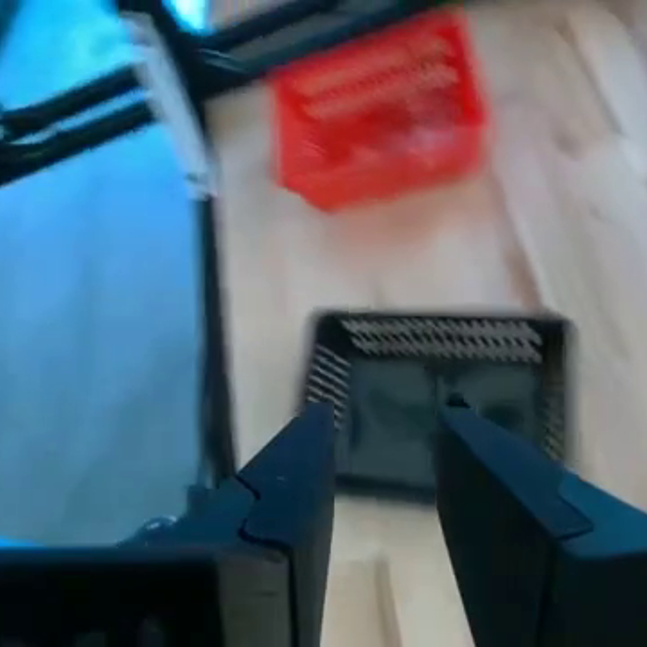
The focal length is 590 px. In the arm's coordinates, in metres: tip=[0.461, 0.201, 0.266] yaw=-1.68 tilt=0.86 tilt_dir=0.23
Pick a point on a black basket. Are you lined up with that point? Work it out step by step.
Black basket: pixel (394, 362)
Where the gripper would land, going straight down: (511, 539)
Offset right in the picture ≈ -0.061 m
Offset up in the picture ≈ 0.113 m
Picture right, in the arm's axes = (cos(yaw), sin(yaw)) = (cos(-1.68), sin(-1.68)) = (-0.109, -0.994)
Picture up, in the arm's axes = (-sin(yaw), cos(yaw)) = (0.994, -0.109)
Move = offset right × picture right + offset up × picture up = -0.061 × (-0.109, -0.994) + 0.113 × (0.994, -0.109) = (0.119, 0.048) m
Goal = tip + move = (0.461, 0.201) + (0.119, 0.048) = (0.580, 0.249) m
Length of the move = √(0.119² + 0.048²) = 0.128 m
Lined up (within 0.02 m)? 0.128 ≥ 0.02, so no
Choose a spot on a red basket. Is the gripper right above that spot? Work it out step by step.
Red basket: pixel (381, 114)
Where the gripper would land, going straight down: (511, 539)
Offset right in the picture ≈ -0.060 m
Offset up in the picture ≈ 0.323 m
Picture right, in the arm's axes = (cos(yaw), sin(yaw)) = (cos(-1.68), sin(-1.68)) = (-0.109, -0.994)
Picture up, in the arm's axes = (-sin(yaw), cos(yaw)) = (0.994, -0.109)
Move = offset right × picture right + offset up × picture up = -0.060 × (-0.109, -0.994) + 0.323 × (0.994, -0.109) = (0.328, 0.024) m
Goal = tip + move = (0.461, 0.201) + (0.328, 0.024) = (0.789, 0.225) m
Length of the move = √(0.328² + 0.024²) = 0.329 m
Lined up (within 0.02 m)? 0.329 ≥ 0.02, so no
